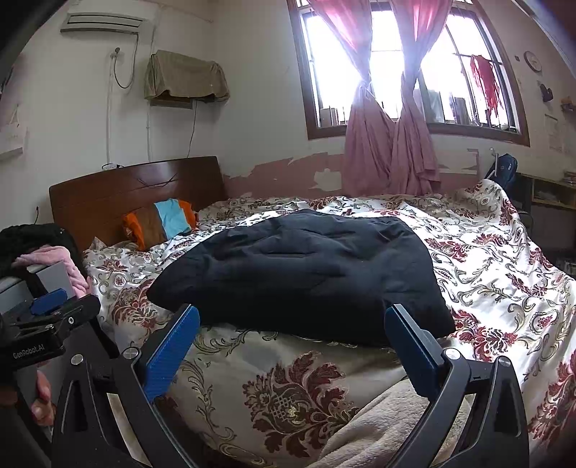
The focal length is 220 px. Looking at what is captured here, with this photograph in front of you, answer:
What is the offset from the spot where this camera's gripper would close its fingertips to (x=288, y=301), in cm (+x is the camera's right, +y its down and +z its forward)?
(-0.2, 4.1, 15.8)

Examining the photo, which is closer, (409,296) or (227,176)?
(409,296)

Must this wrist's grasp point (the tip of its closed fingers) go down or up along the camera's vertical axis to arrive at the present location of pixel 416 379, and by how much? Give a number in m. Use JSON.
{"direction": "down", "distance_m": 0.018}

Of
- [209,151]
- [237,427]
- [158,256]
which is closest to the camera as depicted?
[237,427]

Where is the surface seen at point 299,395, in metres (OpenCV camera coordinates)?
(0.012, 0.184, 0.222)

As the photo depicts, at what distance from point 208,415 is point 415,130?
1.62 meters

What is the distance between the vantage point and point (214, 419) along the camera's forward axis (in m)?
0.24

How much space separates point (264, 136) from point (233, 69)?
32.08 inches

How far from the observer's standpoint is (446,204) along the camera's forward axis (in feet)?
3.34

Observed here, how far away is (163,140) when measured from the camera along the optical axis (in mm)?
1379

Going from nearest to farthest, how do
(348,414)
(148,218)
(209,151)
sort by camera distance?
1. (348,414)
2. (148,218)
3. (209,151)

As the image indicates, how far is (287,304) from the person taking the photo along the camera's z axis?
0.29 metres

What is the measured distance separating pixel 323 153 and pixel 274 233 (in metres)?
1.31

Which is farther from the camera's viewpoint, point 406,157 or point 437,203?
point 406,157

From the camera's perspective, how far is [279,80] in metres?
1.44

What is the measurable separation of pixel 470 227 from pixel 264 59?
6.319 ft

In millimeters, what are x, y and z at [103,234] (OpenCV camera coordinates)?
(-1081, -51, 944)

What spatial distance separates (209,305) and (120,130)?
1.52 metres

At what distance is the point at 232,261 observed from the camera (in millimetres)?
368

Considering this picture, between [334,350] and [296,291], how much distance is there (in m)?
0.10

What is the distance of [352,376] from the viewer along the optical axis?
221 mm

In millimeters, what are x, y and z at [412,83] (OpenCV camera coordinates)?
(835, -1088, 1043)

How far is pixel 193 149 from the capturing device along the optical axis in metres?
1.65

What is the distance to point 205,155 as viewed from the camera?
1.77 metres

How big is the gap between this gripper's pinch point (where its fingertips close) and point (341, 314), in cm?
15.9

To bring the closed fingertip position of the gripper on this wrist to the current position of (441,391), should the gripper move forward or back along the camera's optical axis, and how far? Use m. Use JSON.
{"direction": "back", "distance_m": 0.085}

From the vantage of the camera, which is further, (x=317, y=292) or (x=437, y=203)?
(x=437, y=203)
